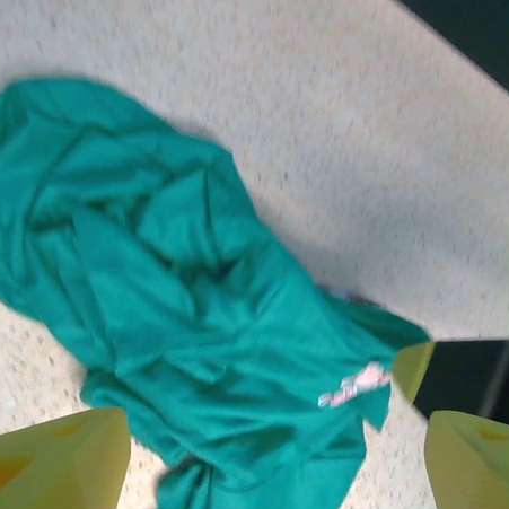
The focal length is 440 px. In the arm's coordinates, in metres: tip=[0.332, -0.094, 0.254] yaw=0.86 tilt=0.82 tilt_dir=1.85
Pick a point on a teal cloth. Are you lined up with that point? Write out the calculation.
Teal cloth: at (108, 225)
Spot straight below the gripper: (109, 379)
Offset right in the picture ~ -0.008 m
Offset up in the picture ~ 0.096 m
Picture right, in the arm's axes = (cos(yaw), sin(yaw)) = (cos(0.86), sin(0.86)) = (0.652, 0.758)
Picture up, in the arm's axes = (-sin(yaw), cos(yaw)) = (-0.758, 0.652)
Move = offset right * picture right + offset up * picture up = -0.008 * (0.652, 0.758) + 0.096 * (-0.758, 0.652) = (-0.078, 0.057) m
Goal = tip + move = (0.332, -0.094) + (-0.078, 0.057) = (0.254, -0.037) m
Distance to move = sqrt((-0.078)**2 + 0.057**2) = 0.097 m
Lined up (within 0.02 m)? 0.097 >= 0.02, so no
